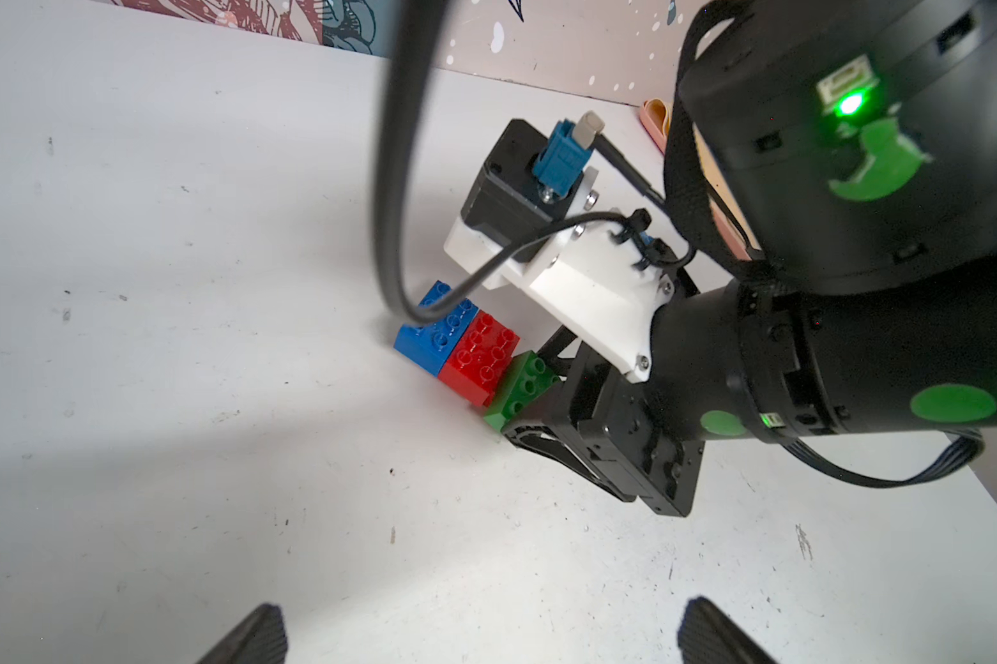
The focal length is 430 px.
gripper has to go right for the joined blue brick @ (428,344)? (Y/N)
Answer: N
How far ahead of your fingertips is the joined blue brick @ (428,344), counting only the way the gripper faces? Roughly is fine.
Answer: approx. 19 cm
